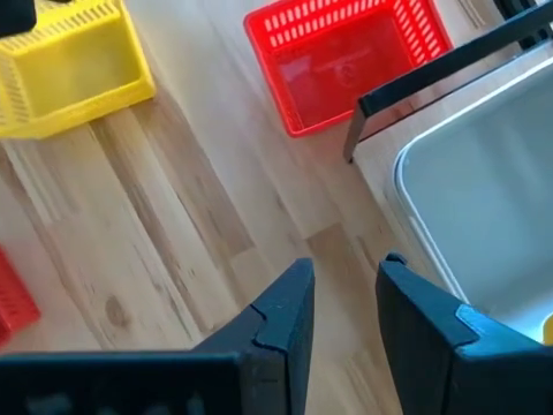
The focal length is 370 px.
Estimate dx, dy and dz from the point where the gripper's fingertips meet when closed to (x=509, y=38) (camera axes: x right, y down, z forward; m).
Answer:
(0.111, -0.114, 0.090)

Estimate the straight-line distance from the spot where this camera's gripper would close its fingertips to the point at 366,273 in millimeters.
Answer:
258

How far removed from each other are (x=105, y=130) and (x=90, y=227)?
3.84 inches

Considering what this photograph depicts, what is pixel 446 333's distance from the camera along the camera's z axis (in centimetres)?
6.2

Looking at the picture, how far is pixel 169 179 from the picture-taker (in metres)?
0.379

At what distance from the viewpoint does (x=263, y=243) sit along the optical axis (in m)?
0.366

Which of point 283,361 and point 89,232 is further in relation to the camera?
point 89,232

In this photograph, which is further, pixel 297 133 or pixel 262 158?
pixel 262 158

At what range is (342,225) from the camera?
0.357 m

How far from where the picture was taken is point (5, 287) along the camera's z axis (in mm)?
360

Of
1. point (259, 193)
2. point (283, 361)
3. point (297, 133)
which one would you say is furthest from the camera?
point (259, 193)

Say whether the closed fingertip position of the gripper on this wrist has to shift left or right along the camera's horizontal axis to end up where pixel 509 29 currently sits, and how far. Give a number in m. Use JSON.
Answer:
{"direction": "right", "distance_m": 0.110}

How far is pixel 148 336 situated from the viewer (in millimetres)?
376

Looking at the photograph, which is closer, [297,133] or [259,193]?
[297,133]

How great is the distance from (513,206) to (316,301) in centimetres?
19.2

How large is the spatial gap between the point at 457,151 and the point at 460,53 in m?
0.131

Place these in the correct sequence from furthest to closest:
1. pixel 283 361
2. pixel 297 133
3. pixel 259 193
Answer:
1. pixel 259 193
2. pixel 297 133
3. pixel 283 361

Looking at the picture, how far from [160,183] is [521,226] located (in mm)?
327

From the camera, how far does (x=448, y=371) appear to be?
0.060 meters

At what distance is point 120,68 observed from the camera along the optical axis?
0.389 m

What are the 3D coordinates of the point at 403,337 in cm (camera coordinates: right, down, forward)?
(2.8, 2.9, 8.0)

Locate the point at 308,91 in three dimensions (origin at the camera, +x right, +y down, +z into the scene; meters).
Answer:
(0.032, -0.113, 0.365)

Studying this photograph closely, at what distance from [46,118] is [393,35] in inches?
12.93

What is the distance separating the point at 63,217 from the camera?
15.38 inches

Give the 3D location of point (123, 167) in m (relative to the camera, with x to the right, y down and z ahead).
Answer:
(-0.150, -0.039, 0.385)

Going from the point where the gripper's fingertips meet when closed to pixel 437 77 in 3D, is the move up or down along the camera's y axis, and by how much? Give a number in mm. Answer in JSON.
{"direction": "up", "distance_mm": 85}

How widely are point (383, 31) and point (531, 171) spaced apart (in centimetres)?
19.1
